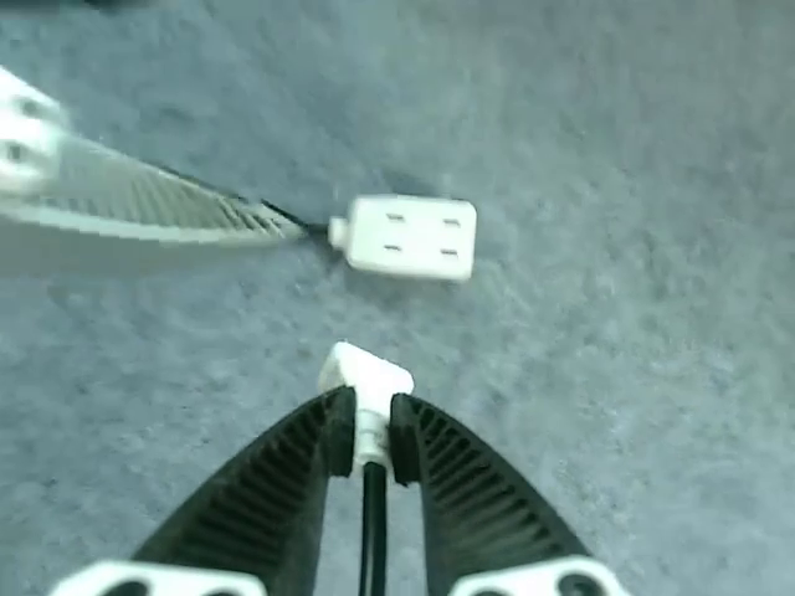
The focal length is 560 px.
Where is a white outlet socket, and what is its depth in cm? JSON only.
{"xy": [404, 236], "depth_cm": 21.4}
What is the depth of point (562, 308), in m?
0.238
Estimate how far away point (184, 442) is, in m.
0.213
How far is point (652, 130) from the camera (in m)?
0.252
